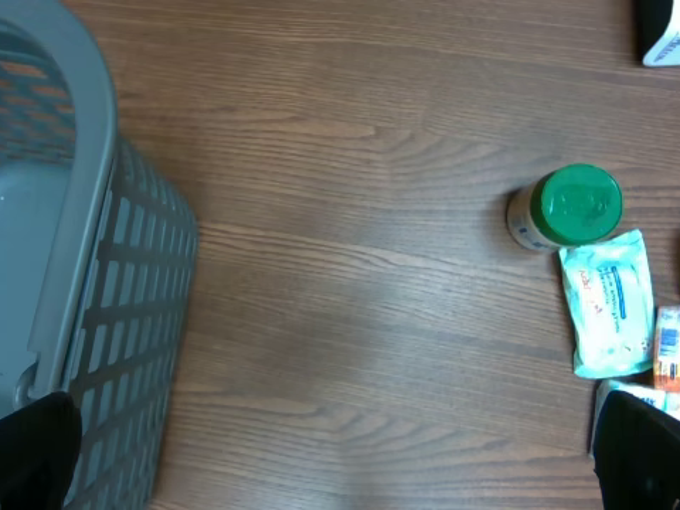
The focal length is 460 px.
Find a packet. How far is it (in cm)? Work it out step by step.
Pixel: (605, 267)
Endpoints: (569, 310), (652, 299)
Span in the image = √((652 - 569)² + (310 - 299)²) = 84 px
Real span ≈ 7.3 cm
Distance from the camera = focal length · real span / span in the image = 460 · 7.3 / 84 = 40.0 cm
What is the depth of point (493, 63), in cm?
46.8
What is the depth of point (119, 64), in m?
0.490
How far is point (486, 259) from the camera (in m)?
0.454
